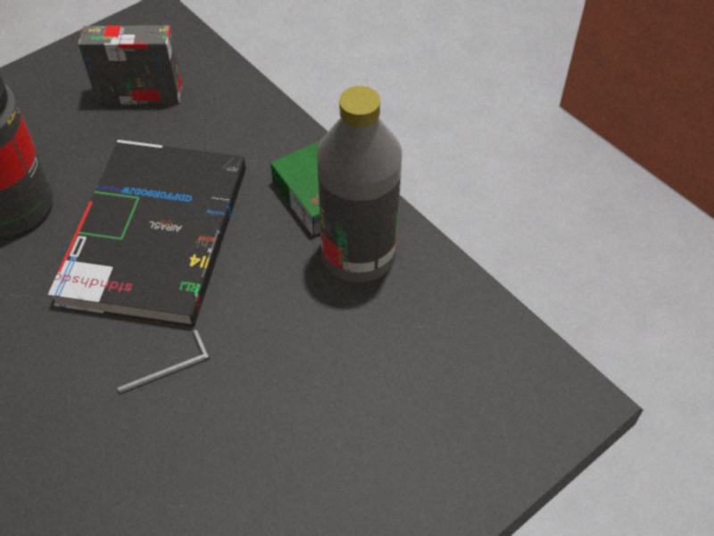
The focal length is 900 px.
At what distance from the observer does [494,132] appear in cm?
186.1

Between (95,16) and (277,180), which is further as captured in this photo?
(95,16)

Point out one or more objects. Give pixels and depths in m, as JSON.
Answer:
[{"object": "book", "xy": [151, 234], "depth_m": 0.791}, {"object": "box", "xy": [131, 64], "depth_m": 0.870}]

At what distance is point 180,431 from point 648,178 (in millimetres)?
1336

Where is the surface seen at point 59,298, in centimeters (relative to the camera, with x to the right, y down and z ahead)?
(-25.1, 2.6, 76.0)

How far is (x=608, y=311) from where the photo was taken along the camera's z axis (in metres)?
1.602

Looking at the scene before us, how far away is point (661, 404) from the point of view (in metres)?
1.494

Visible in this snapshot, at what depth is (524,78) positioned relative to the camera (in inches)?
77.07

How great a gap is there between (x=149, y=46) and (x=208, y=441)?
1.264ft

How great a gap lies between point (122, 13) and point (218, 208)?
32.3cm

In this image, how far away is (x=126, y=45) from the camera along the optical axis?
850mm

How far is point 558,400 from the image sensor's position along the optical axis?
2.351ft

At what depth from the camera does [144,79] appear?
34.83 inches

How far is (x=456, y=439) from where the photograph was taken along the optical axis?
0.696 m

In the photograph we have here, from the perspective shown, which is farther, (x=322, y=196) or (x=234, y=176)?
(x=234, y=176)

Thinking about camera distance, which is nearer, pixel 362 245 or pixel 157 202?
pixel 362 245

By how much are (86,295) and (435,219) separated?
3.440 feet

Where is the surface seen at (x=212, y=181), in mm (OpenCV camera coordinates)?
(-132, -79, 828)
